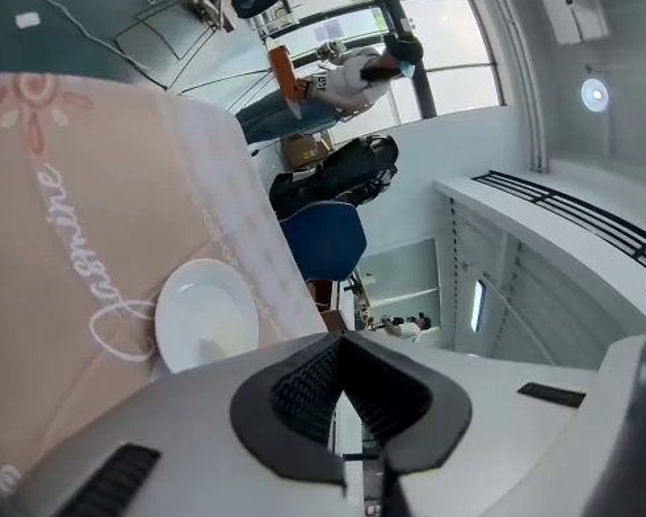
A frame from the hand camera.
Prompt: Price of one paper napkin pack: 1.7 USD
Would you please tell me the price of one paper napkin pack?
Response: One paper napkin pack costs 1.7 USD.

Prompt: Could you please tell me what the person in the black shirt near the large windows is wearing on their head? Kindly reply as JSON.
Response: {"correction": "The person near the large windows is wearing a white shirt, not a black one.", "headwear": "dark cap"}

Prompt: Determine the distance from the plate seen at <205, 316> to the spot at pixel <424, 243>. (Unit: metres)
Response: 4.21 metres.

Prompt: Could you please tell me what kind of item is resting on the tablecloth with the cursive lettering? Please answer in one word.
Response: Plate

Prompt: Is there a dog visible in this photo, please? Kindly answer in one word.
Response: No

